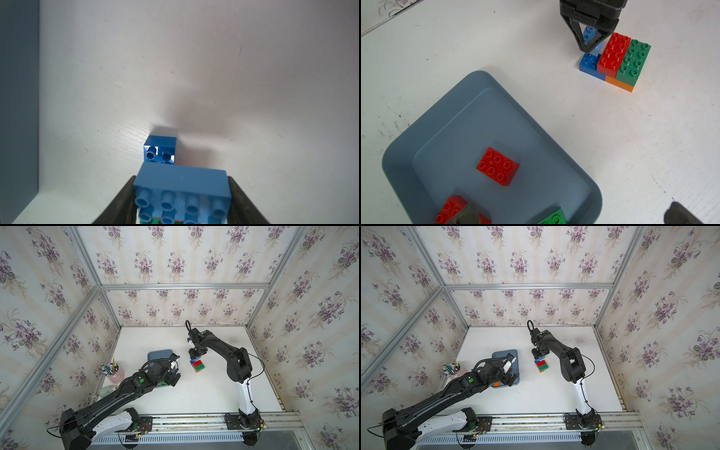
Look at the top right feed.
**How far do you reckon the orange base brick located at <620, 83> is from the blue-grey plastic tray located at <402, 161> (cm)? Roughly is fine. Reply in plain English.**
Close to 35 cm.

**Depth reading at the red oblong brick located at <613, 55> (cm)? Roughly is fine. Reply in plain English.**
Approximately 27 cm.

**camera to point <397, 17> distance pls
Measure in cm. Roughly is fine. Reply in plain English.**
Point <397, 17> sits about 48 cm away.

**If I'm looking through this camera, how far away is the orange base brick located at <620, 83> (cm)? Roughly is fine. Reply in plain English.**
Close to 29 cm.

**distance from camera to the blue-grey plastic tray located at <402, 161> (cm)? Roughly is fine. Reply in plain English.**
Its depth is about 33 cm.

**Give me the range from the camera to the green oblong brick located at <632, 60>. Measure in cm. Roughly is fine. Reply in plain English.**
About 26 cm.

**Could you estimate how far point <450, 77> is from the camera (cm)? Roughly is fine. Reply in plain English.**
Estimated at 39 cm.

